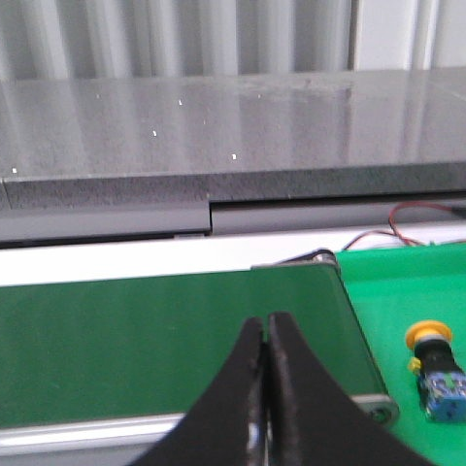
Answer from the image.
[request] If the photo were rotated 180 degrees, which side would the green conveyor belt located at x=149, y=340 end up on, left or right?
[reply] right
[request] Scanning the image left to right, which of the button located at x=440, y=374 or the green conveyor belt located at x=149, y=340 would the arm reach last?
[reply] the button
[request] Seen from the camera, would moving rightward make the gripper's sideways miss of the button located at x=440, y=374 worse?
[reply] no
